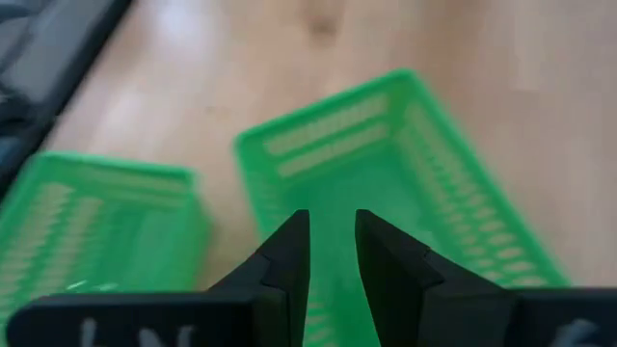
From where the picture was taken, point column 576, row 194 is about 7.4 in away.
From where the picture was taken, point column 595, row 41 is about 9.1 in away.
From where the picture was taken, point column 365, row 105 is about 7.2 in away.
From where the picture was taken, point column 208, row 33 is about 11.8 in away.
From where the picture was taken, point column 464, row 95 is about 9.0 in away.
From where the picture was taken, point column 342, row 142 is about 7.9 in away.
